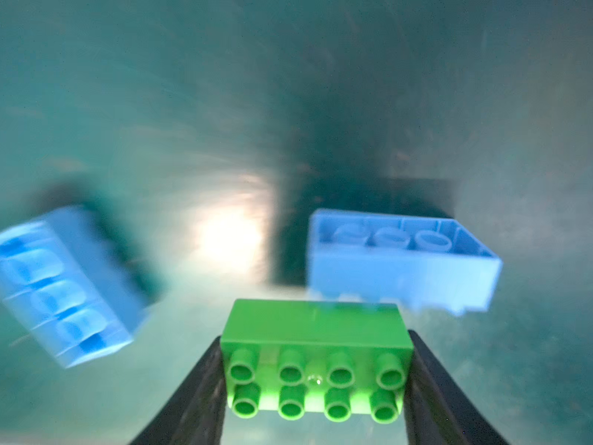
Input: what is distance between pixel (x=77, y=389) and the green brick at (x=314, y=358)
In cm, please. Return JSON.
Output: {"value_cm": 18.3}
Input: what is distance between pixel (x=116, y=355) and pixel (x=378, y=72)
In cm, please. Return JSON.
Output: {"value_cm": 20.1}
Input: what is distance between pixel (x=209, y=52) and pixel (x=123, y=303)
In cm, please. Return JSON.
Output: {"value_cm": 11.2}
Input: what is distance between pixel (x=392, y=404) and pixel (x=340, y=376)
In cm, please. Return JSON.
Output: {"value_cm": 1.9}
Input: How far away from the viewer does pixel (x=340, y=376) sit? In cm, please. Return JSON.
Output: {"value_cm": 8.5}
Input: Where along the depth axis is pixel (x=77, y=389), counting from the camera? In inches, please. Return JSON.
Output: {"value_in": 6.8}
